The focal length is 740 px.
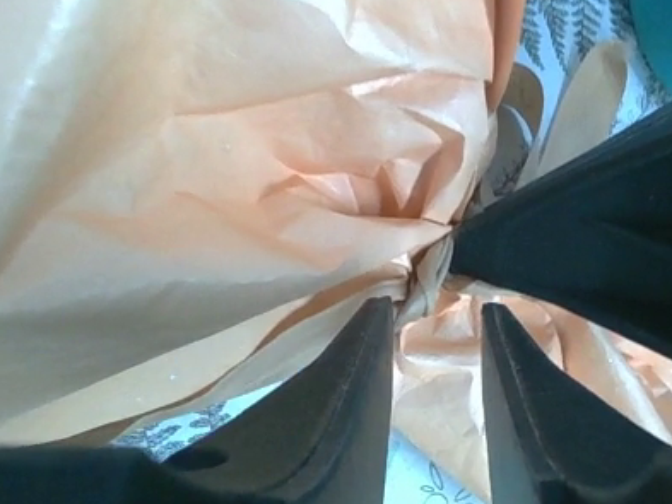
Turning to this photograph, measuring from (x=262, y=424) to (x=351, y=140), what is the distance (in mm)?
75

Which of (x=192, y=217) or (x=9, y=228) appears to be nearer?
(x=9, y=228)

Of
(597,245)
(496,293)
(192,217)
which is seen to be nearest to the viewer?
(192,217)

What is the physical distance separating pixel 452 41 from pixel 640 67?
17.9cm

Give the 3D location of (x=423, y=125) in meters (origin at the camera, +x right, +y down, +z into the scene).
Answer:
(0.018, -0.026, 0.148)

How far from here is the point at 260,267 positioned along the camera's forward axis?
13.6 cm

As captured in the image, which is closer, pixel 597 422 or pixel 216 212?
pixel 597 422

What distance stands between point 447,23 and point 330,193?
42mm

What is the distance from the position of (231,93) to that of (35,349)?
53 mm

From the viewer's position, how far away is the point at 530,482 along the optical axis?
69 millimetres

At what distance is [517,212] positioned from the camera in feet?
0.553

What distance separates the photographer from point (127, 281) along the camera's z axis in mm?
121

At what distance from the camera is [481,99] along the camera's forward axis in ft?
0.501

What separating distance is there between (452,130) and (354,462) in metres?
0.080

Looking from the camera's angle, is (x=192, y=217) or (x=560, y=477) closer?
(x=560, y=477)

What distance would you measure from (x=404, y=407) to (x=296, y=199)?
75 mm

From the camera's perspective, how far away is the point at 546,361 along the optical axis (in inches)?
4.19

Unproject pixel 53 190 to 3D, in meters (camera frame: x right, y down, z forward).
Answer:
(-0.041, -0.009, 0.115)

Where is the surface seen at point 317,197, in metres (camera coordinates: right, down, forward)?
(-0.003, -0.011, 0.151)

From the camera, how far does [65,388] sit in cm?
12.8

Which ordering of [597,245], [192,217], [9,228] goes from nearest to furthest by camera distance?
[9,228]
[192,217]
[597,245]

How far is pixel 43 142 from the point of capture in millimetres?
110

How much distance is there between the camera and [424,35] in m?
0.140
